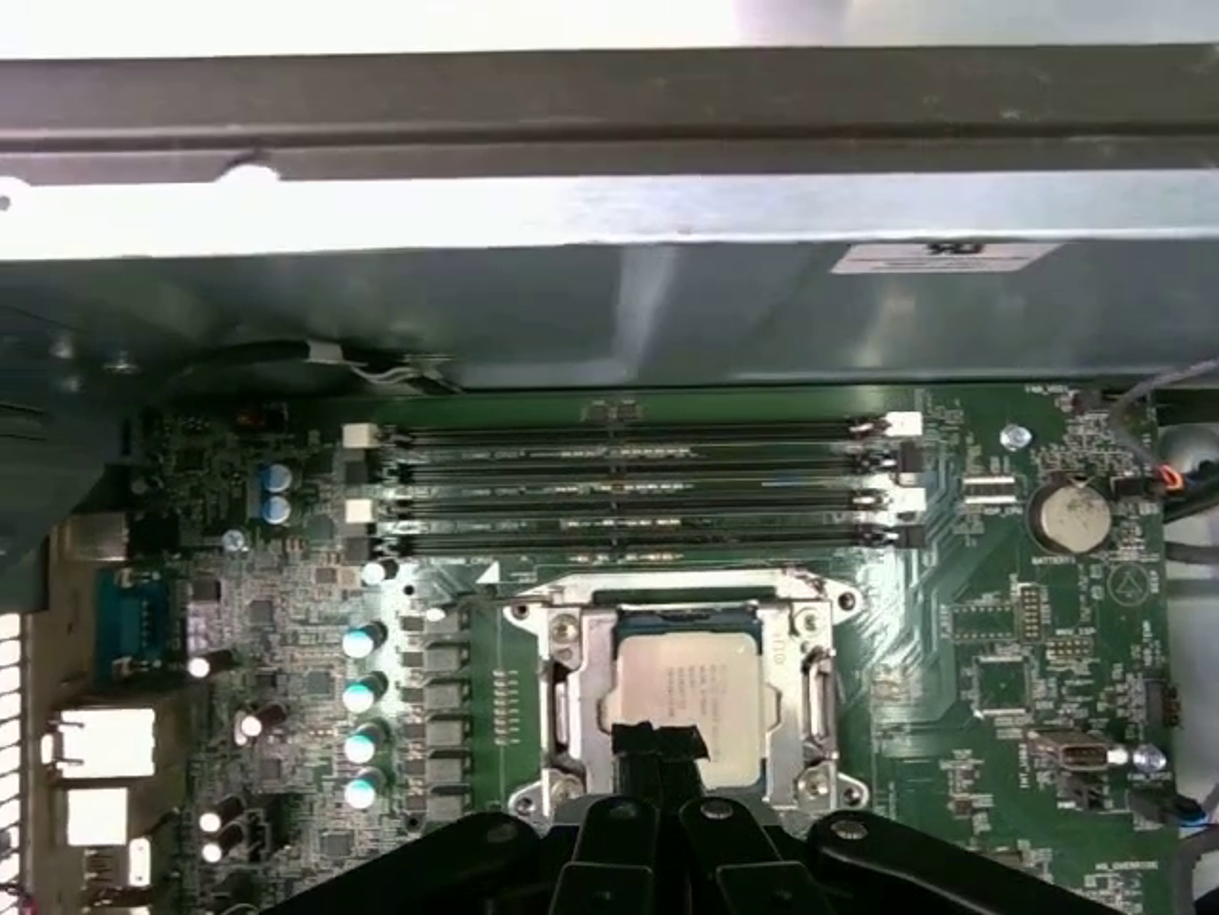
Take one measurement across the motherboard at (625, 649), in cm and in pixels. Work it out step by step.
Physical size ≈ 30.4 cm
Endpoints: (99, 649), (1164, 649)
Apparent size = 1164 - 99 = 1065 px
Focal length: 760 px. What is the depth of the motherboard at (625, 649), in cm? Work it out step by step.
Distance = focal length · physical size / apparent size = 760 · 30.4 / 1065 = 21.7 cm
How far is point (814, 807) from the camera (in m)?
0.211
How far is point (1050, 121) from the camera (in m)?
0.071
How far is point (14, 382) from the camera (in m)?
0.141
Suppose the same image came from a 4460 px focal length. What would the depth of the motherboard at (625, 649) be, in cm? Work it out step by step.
Distance = focal length · physical size / apparent size = 4460 · 30.4 / 1065 = 127.3 cm
